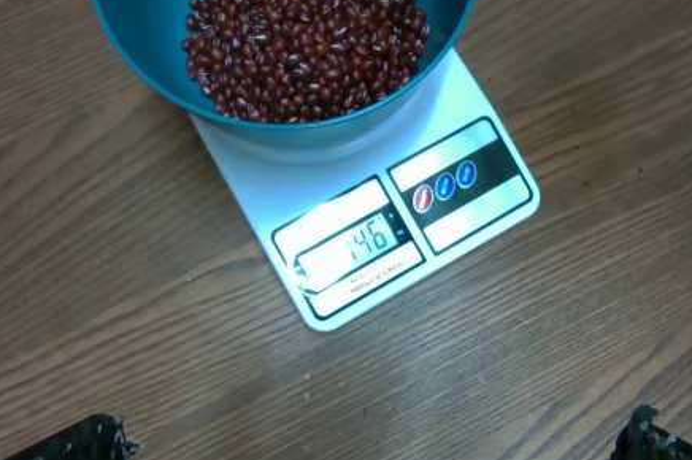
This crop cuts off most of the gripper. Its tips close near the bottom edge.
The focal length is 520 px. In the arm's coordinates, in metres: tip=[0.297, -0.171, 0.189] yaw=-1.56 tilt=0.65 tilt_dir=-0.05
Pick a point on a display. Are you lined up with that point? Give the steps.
Display: pixel (367, 240)
Where the gripper would land if it went straight down: (361, 392)
Gap right in the picture ≈ 0.002 m
Gap up in the picture ≈ 0.083 m
Picture right, in the arm's axes = (cos(yaw), sin(yaw)) = (cos(-1.56), sin(-1.56)) = (0.011, -1.000)
Picture up, in the arm's axes = (-sin(yaw), cos(yaw)) = (1.000, 0.011)
Move = gap right × picture right + gap up × picture up = 0.002 × (0.011, -1.000) + 0.083 × (1.000, 0.011) = (0.083, -0.001) m
New position = tip + move = (0.297, -0.171) + (0.083, -0.001) = (0.380, -0.172) m
Length of the move = √(0.083² + (-0.001)²) = 0.083 m
Lined up (within 0.02 m)? 0.083 ≥ 0.02, so no
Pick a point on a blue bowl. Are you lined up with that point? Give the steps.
Blue bowl: pixel (142, 2)
Where the gripper would land if it went straight down: (361, 392)
Gap right in the picture ≈ -0.109 m
Gap up in the picture ≈ 0.185 m
Picture right, in the arm's axes = (cos(yaw), sin(yaw)) = (cos(-1.56), sin(-1.56)) = (0.011, -1.000)
Picture up, in the arm's axes = (-sin(yaw), cos(yaw)) = (1.000, 0.011)
Move = gap right × picture right + gap up × picture up = -0.109 × (0.011, -1.000) + 0.185 × (1.000, 0.011) = (0.184, 0.111) m
New position = tip + move = (0.297, -0.171) + (0.184, 0.111) = (0.481, -0.060) m
Length of the move = √(0.184² + 0.111²) = 0.215 m
Lined up (within 0.02 m)? 0.215 ≥ 0.02, so no
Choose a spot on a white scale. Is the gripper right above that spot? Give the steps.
White scale: pixel (370, 208)
Where the gripper would land if it went straight down: (361, 392)
Gap right in the picture ≈ 0.004 m
Gap up in the picture ≈ 0.100 m
Picture right, in the arm's axes = (cos(yaw), sin(yaw)) = (cos(-1.56), sin(-1.56)) = (0.011, -1.000)
Picture up, in the arm's axes = (-sin(yaw), cos(yaw)) = (1.000, 0.011)
Move = gap right × picture right + gap up × picture up = 0.004 × (0.011, -1.000) + 0.100 × (1.000, 0.011) = (0.100, -0.003) m
New position = tip + move = (0.297, -0.171) + (0.100, -0.003) = (0.397, -0.174) m
Length of the move = √(0.100² + (-0.003)²) = 0.100 m
Lined up (within 0.02 m)? 0.100 ≥ 0.02, so no
